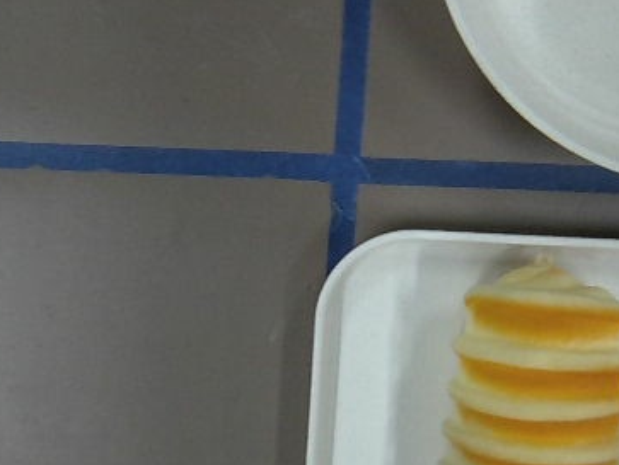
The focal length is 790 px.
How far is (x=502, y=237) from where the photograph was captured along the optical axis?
29.2 cm

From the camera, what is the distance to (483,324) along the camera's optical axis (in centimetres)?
27.9

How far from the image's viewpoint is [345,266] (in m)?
0.29

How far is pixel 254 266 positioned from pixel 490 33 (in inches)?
4.58

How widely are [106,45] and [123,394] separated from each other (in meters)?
0.13

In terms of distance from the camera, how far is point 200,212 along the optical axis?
0.30 m

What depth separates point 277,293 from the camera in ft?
0.99

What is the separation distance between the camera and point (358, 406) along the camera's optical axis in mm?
308

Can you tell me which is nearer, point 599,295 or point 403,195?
point 599,295

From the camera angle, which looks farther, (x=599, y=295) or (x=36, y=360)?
(x=36, y=360)

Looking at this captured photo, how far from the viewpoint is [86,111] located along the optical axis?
289 millimetres

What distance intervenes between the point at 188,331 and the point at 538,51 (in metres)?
0.16

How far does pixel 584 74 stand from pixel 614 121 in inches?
0.79

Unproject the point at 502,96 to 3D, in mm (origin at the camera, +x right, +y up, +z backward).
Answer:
(69, 49, -295)

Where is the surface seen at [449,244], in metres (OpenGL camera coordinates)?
(0.052, -0.005, -0.300)

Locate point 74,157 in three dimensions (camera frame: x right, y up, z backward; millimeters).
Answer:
(-87, 28, -291)

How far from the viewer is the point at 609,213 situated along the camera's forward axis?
30.4cm

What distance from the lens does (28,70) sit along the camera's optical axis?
0.937ft

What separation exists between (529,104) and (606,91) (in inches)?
1.54

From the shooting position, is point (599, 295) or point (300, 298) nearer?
point (599, 295)

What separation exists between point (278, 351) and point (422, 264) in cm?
6.4
